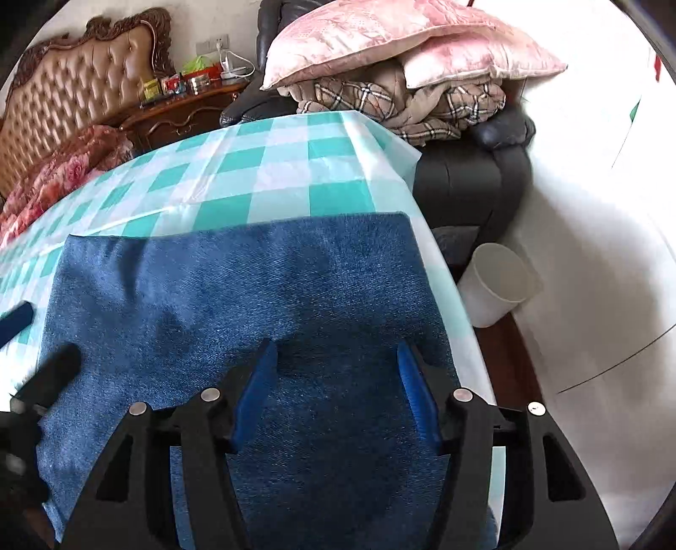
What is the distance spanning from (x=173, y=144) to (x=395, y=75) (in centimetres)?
52.6

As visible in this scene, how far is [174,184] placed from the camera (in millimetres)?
267

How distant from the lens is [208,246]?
5.33 inches

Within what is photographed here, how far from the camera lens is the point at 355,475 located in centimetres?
8.7

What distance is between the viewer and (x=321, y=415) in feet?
0.328

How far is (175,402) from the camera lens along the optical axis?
10.1cm

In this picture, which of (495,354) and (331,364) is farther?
(495,354)

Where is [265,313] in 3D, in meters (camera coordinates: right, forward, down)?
(-0.035, 0.118, 0.015)

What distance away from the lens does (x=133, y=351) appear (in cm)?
11.4

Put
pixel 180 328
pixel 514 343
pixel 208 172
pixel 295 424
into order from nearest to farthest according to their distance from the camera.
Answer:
pixel 295 424
pixel 180 328
pixel 208 172
pixel 514 343

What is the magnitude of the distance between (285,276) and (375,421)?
7.8 centimetres

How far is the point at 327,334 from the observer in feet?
0.373

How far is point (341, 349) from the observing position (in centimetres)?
11.2

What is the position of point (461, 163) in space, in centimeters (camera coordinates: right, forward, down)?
(31.2, 57.4, -30.5)

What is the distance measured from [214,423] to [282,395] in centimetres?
4.3

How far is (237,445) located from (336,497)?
0.054 meters

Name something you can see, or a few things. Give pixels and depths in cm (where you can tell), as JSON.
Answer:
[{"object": "white bin", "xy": [494, 291]}, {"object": "pants", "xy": [235, 288], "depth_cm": 12.3}, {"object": "black armchair", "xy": [472, 173], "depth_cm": 58.0}, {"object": "wooden nightstand", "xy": [185, 110], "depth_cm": 71.7}, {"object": "tufted headboard", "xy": [71, 75]}]

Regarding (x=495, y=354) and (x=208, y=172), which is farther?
(x=495, y=354)
